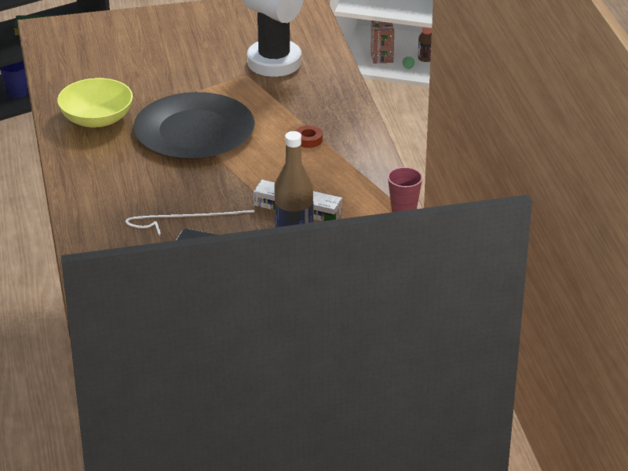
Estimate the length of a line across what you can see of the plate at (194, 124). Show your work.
Actual span ≈ 26.7 cm
Opposite edges: (133, 124), (253, 124)
Span in the image = 253 - 133 = 120 px
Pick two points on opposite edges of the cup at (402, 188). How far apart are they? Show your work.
Actual span ≈ 6.3 cm
Opposite edges: (390, 190), (420, 186)
Span in the image = √((420 - 390)² + (190 - 186)²) = 30 px
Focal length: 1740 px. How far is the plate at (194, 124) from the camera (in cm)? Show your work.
Distance = focal length × actual span / span in the image = 1740 × 26.7 / 120 = 387.1 cm
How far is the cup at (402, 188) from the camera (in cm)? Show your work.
Distance = focal length × actual span / span in the image = 1740 × 6.3 / 30 = 365.4 cm
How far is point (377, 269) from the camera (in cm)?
293.4
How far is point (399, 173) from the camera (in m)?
3.608
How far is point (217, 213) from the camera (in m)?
3.622
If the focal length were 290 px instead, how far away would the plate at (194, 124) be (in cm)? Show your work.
Distance = focal length × actual span / span in the image = 290 × 26.7 / 120 = 64.5 cm
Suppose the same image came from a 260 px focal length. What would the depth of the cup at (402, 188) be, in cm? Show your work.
Distance = focal length × actual span / span in the image = 260 × 6.3 / 30 = 54.6 cm
